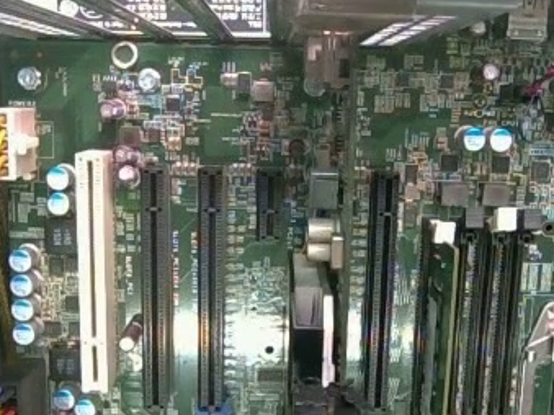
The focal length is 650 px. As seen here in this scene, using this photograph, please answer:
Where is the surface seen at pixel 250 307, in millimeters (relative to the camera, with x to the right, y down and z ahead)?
(-10, 37, 238)

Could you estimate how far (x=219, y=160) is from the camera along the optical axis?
0.231 meters

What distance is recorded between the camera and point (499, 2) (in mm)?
117

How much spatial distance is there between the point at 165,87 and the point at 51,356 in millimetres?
107

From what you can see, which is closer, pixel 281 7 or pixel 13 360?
pixel 281 7

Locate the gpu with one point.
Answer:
(316, 312)

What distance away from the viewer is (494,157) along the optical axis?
0.753 feet

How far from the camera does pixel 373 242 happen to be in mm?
232

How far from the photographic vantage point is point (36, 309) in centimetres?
23.5

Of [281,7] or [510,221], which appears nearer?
[281,7]

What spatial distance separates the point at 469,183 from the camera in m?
0.231

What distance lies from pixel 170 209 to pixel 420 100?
0.097m

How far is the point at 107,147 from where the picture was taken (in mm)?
229

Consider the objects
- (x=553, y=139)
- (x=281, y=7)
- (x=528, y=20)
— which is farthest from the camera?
(x=553, y=139)

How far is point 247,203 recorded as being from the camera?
23.3 centimetres

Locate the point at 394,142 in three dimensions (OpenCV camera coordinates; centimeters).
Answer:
(4.2, -2.3, 22.9)

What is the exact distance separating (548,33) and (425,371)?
128mm

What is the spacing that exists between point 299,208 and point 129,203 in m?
0.061
